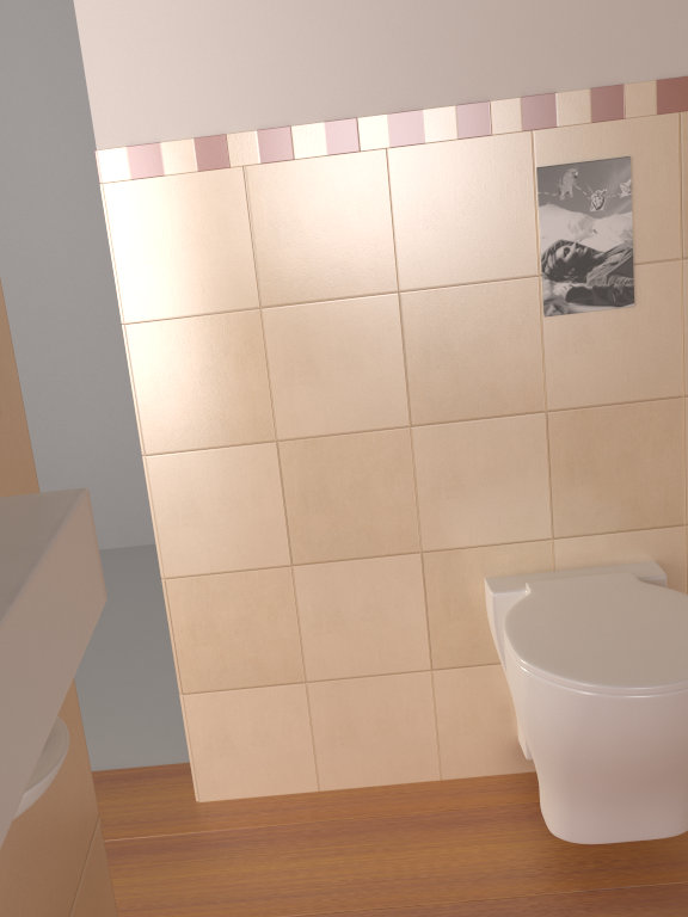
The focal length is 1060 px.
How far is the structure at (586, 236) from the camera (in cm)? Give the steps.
Opposite edges: (583, 162), (588, 311)
Real size ~ 28.0 cm
Apparent size = sqrt((588 - 583)**2 + (311 - 162)**2) = 149 px
Distance = focal length * real size / apparent size = 1060 * 28.0 / 149 = 199.2 cm
